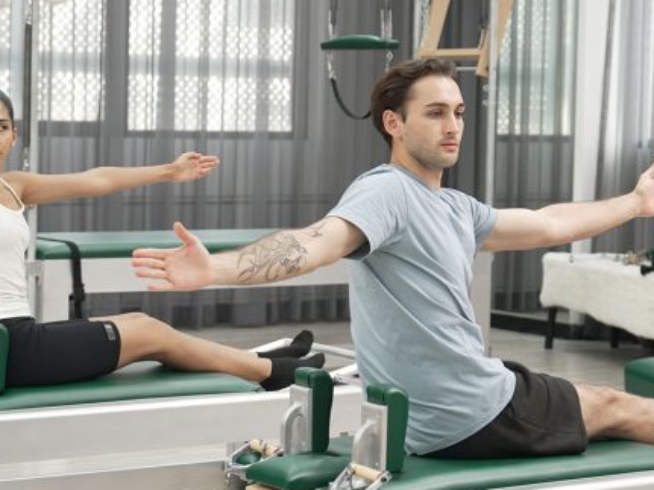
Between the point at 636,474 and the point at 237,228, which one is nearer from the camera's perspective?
the point at 636,474

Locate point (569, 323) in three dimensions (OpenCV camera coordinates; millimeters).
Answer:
(1079, 350, 6908)

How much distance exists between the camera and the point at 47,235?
4.69 metres

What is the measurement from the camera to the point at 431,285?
2.56m

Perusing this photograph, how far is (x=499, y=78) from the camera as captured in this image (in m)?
7.34

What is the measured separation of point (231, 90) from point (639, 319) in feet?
7.00

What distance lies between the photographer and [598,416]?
2.76 meters

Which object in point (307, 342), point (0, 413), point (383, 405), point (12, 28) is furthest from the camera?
point (12, 28)

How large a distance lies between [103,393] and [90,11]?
138 inches

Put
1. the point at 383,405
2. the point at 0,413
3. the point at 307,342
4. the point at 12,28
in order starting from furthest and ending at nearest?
the point at 12,28, the point at 307,342, the point at 0,413, the point at 383,405

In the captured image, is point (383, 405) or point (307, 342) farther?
point (307, 342)

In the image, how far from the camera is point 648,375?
12.7 ft

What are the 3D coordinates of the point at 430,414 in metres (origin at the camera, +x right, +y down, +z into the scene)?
(0.17, 0.28, 2.59)

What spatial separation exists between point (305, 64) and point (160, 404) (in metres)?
4.05

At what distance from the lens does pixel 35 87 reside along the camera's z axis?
13.3 ft

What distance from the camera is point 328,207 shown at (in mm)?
7387

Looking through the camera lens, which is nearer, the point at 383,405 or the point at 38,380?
the point at 383,405

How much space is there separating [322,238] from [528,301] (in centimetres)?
515

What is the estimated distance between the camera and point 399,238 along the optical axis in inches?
99.2

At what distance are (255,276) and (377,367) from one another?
487 millimetres

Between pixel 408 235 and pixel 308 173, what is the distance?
4731mm

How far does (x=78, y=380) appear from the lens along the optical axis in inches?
135

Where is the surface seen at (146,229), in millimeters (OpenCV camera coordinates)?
(-797, -67, 6817)
